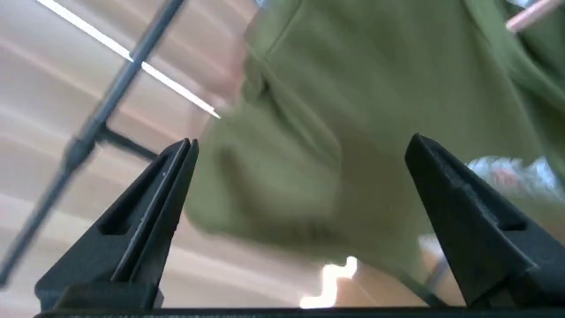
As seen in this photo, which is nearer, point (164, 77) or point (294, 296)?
point (164, 77)

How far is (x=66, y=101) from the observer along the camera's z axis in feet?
2.013

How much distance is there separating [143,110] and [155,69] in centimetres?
11.3

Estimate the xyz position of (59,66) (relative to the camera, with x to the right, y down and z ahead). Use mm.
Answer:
(-464, -193, 597)

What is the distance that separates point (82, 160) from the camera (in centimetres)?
43.6

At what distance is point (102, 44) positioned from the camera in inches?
23.33

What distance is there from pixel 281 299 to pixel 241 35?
103.5cm

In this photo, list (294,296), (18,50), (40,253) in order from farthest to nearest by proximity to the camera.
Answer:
1. (294,296)
2. (40,253)
3. (18,50)

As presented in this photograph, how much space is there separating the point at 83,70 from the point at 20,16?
0.409 feet

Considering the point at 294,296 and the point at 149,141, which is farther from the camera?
the point at 294,296

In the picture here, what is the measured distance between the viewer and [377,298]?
114.2 cm

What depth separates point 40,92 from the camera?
22.94 inches

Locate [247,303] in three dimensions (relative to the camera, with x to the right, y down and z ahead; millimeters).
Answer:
(-128, 558, 1103)

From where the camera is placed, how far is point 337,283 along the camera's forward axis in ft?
4.181

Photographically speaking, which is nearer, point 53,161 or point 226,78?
point 53,161

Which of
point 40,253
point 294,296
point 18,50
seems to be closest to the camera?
point 18,50

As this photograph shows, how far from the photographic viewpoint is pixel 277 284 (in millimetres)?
1161

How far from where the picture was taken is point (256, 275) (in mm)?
1079

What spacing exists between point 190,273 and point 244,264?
0.607 feet

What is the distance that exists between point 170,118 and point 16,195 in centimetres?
35.5

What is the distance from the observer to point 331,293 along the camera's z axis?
1.280m

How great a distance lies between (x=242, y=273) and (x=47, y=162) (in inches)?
27.02

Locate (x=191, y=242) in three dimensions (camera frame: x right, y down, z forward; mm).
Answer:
(-273, 255, 875)
